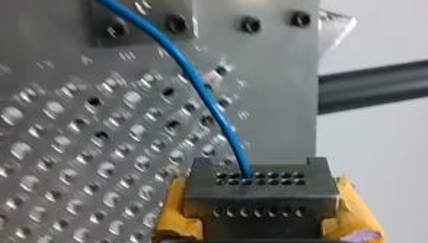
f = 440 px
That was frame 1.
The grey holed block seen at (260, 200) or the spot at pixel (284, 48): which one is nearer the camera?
the grey holed block seen at (260, 200)
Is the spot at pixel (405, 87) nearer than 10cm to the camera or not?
no
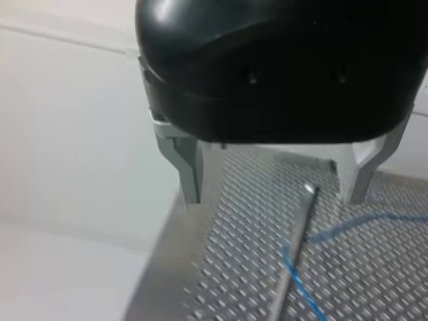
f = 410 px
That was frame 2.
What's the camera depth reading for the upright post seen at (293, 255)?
31.8cm
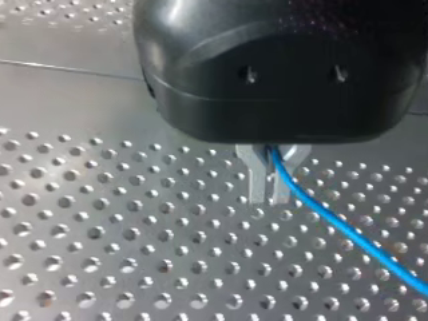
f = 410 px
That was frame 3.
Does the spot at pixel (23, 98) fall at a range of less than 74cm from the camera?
yes
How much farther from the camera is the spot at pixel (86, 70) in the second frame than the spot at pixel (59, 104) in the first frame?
102.5cm
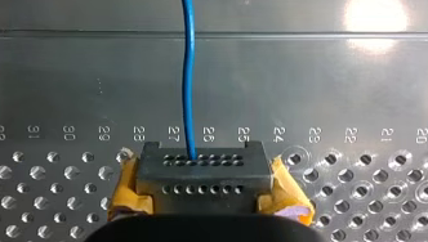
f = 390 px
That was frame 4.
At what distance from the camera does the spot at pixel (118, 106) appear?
21.4cm
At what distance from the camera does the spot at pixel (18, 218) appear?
23.4cm
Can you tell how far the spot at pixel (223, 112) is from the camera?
21.8cm
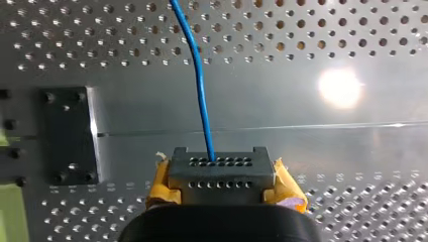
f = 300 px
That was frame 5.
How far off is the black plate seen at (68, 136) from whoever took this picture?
30.4cm
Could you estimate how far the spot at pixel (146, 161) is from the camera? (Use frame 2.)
137.1cm
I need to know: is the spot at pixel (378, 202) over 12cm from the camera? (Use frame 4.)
yes
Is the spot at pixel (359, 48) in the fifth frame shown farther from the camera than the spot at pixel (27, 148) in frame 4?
yes
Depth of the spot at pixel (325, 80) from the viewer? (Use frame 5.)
30.1cm
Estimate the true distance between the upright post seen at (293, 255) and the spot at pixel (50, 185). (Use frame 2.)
130.2cm
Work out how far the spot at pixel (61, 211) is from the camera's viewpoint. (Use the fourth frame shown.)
23.3cm
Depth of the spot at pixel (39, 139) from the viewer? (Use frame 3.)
28.0cm
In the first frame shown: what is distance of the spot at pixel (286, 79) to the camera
26.4cm
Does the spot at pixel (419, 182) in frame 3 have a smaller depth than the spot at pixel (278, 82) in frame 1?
no
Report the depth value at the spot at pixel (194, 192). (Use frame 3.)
27.3cm
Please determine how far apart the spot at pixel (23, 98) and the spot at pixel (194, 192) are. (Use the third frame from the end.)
14.0cm
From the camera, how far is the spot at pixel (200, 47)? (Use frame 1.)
24.5cm
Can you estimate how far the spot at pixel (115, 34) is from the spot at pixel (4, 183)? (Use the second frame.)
66.0cm
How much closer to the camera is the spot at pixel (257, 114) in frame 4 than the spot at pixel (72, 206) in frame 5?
10.3cm
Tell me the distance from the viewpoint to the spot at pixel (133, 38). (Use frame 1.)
23.1cm
